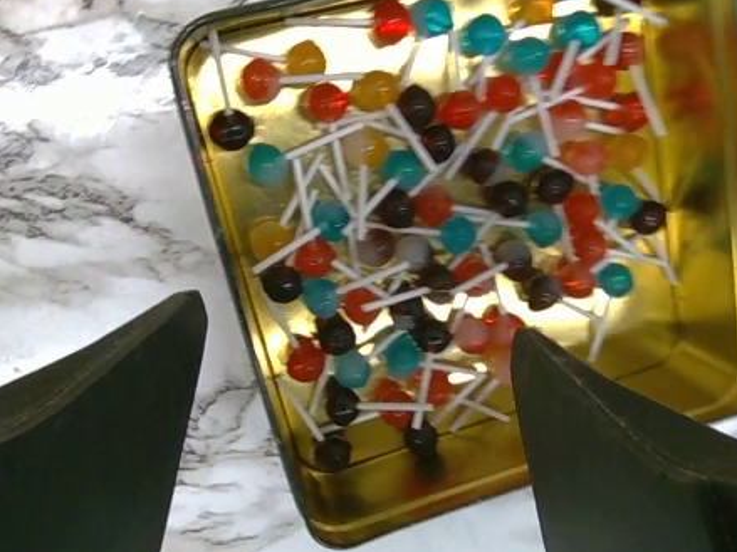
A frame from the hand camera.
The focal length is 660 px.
Order the spot at (x=615, y=213) and the spot at (x=244, y=76) by distance to the camera: which is closest? Answer: The spot at (x=244, y=76).
Please estimate how far the spot at (x=615, y=213) lies from the spot at (x=244, y=76). Answer: 14.6 cm.
Distance of the spot at (x=167, y=192) from the lens? Answer: 23.1 cm.
Estimate depth: the spot at (x=522, y=4). Answer: 22.6 cm.
depth of the spot at (x=168, y=103) Answer: 22.4 cm.
Is the spot at (x=410, y=138) in excess of 40 cm from the lens? Answer: No.
